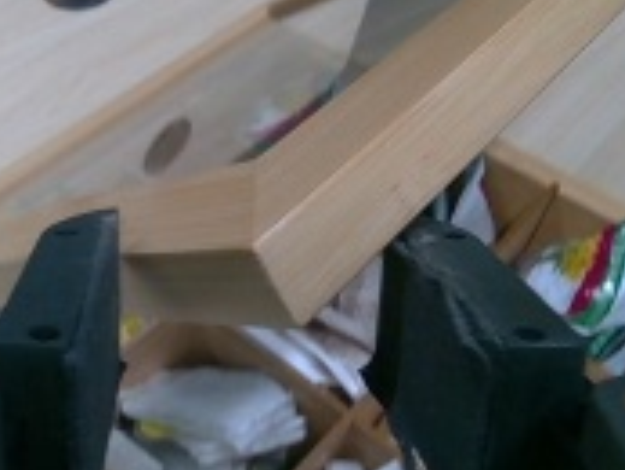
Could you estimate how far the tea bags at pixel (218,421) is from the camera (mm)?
236 millimetres
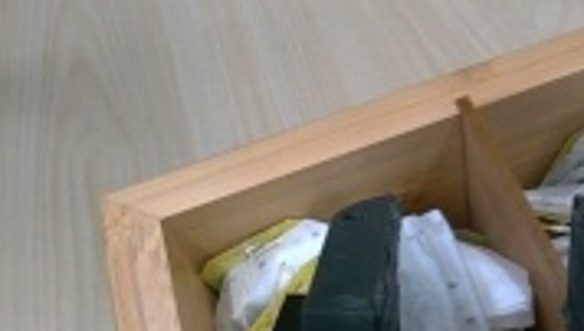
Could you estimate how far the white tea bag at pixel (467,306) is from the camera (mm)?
118 millimetres
